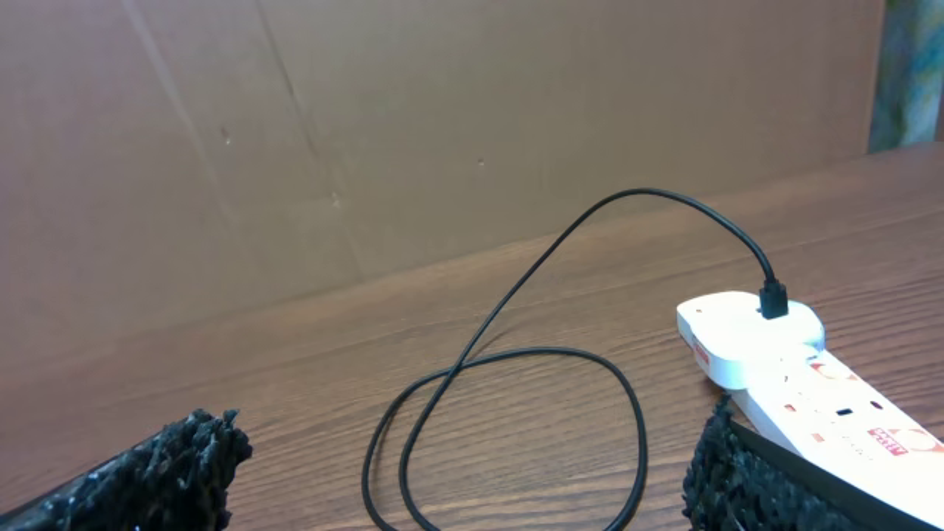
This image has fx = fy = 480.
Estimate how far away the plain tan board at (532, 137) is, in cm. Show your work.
Physical size: about 67.8 cm
Edge pixels: (314, 137), (866, 137)
Size in the image = 866 - 314 = 552 px
Depth = focal length * physical size / size in the image = 480 * 67.8 / 552 = 59.0 cm
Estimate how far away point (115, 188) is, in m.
0.606
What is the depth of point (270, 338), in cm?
57.5
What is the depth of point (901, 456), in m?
0.229
